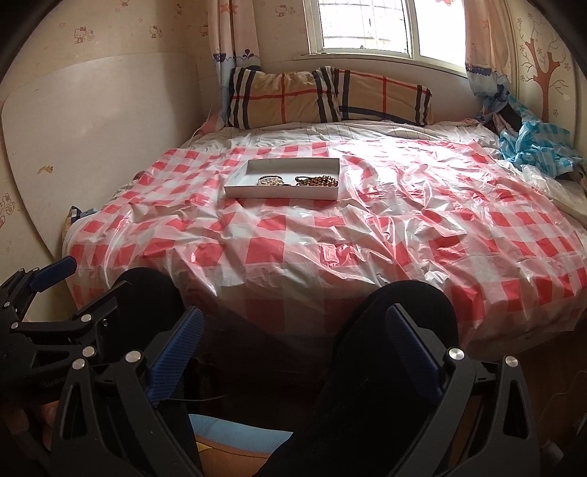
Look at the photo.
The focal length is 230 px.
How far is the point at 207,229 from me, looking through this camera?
42.8 centimetres
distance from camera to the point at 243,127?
115.4 centimetres
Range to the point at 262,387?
62.4 centimetres
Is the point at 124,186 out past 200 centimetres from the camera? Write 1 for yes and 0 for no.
0
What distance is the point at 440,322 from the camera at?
19.3 centimetres
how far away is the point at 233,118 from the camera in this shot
112.9 centimetres
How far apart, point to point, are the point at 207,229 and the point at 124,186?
57.7 centimetres
